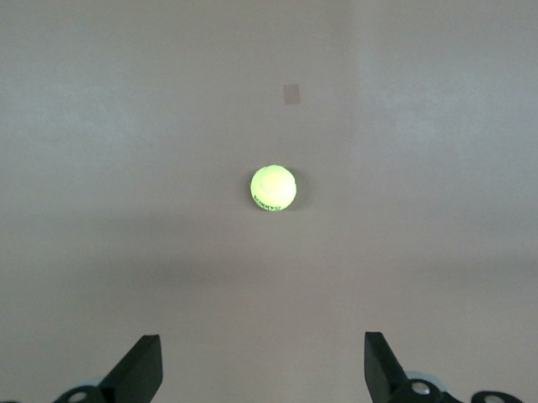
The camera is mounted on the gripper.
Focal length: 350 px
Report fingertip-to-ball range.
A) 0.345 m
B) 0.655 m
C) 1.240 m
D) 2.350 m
A
